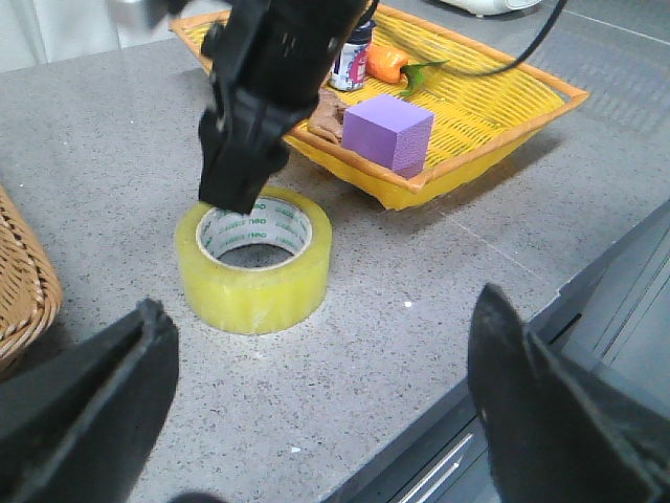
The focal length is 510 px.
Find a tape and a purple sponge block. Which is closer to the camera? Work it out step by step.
Tape: pixel (236, 299), depth ≈ 33.4 cm
Purple sponge block: pixel (387, 130), depth ≈ 43.8 cm
Compare the depths: 33.4 < 43.8
Closer to the camera: tape
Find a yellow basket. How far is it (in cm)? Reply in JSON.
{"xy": [487, 115], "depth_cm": 60.4}
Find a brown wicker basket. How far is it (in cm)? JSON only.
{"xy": [31, 293], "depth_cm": 29.1}
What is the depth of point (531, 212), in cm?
48.7
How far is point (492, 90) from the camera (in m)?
0.599
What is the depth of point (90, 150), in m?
0.520
